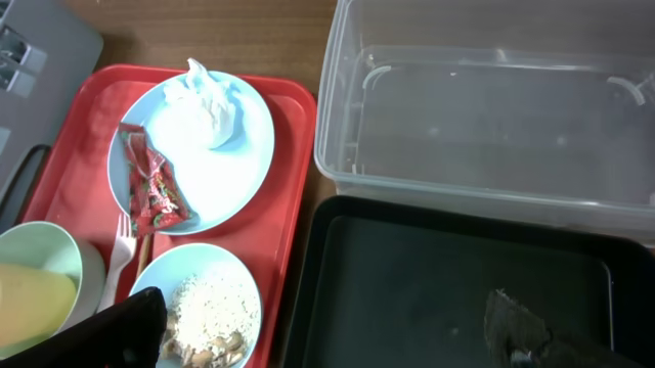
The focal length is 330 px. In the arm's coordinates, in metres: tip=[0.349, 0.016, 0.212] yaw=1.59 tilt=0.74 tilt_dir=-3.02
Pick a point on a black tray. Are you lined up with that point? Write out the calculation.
Black tray: at (405, 266)
Spot straight below the gripper: (347, 294)
Gap right in the image ≈ 0.053 m
Gap up in the image ≈ 0.025 m
Image right, in the arm's axes = (cos(yaw), sin(yaw)) = (cos(1.59), sin(1.59)) = (-0.019, 1.000)
Image up, in the arm's axes = (-sin(yaw), cos(yaw)) = (-1.000, -0.019)
Move = gap right · image right + gap up · image up = 0.053 · (-0.019, 1.000) + 0.025 · (-1.000, -0.019) = (-0.026, 0.053) m
Target = tip + move = (0.349, 0.016) + (-0.026, 0.053) = (0.323, 0.069) m
Distance to move = √((-0.026)² + 0.053²) = 0.059 m
Lined up (within 0.02 m)? 0.059 ≥ 0.02, so no
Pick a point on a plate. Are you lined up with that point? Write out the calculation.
Plate: at (219, 174)
Spot straight below the gripper: (347, 294)
Gap right in the image ≈ -0.134 m
Gap up in the image ≈ 0.121 m
Image right, in the arm's axes = (cos(yaw), sin(yaw)) = (cos(1.59), sin(1.59)) = (-0.019, 1.000)
Image up, in the arm's axes = (-sin(yaw), cos(yaw)) = (-1.000, -0.019)
Move = gap right · image right + gap up · image up = -0.134 · (-0.019, 1.000) + 0.121 · (-1.000, -0.019) = (-0.118, -0.136) m
Target = tip + move = (0.349, 0.016) + (-0.118, -0.136) = (0.231, -0.120) m
Distance to move = √((-0.118)² + (-0.136)²) = 0.180 m
Lined up (within 0.02 m)? 0.180 ≥ 0.02, so no
